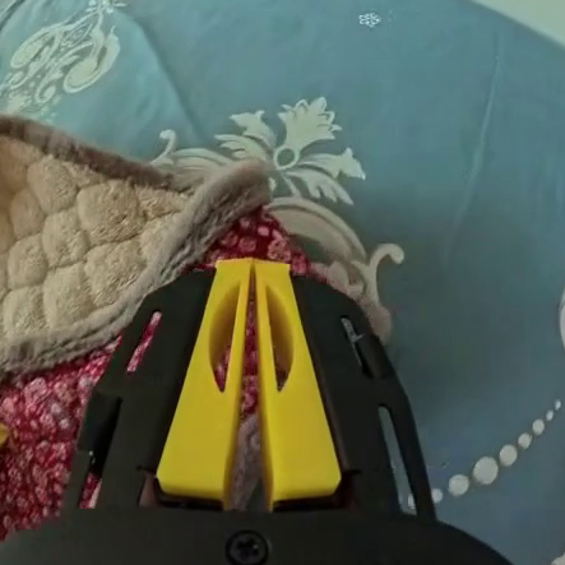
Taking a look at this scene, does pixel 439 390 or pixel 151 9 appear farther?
pixel 151 9

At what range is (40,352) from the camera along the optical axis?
0.651ft

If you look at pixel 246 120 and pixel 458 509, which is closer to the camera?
pixel 458 509

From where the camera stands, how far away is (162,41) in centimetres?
31.4

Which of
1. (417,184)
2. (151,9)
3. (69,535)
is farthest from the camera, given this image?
(151,9)

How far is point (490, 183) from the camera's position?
24.2 centimetres

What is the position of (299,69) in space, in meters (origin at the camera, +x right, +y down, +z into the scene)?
(0.017, -0.188, 0.283)

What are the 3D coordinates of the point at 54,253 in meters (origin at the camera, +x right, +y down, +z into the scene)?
(-0.174, -0.022, 0.238)

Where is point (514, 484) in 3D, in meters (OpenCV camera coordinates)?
(0.156, 0.132, 0.188)

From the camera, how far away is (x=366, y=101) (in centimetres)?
26.8

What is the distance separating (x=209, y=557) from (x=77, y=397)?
0.20 m

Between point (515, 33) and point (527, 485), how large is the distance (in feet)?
1.35

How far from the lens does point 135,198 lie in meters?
0.23

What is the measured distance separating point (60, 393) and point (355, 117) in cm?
29.3

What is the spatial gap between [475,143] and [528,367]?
17.3cm

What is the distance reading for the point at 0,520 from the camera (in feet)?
0.56

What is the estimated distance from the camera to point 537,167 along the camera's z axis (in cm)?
24.2

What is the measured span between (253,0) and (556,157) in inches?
13.37

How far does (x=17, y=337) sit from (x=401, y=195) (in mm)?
306

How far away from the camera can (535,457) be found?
191 mm

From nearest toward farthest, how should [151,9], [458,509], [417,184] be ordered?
[458,509] < [417,184] < [151,9]

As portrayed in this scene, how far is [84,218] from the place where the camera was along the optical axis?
234 mm

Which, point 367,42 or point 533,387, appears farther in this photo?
point 367,42
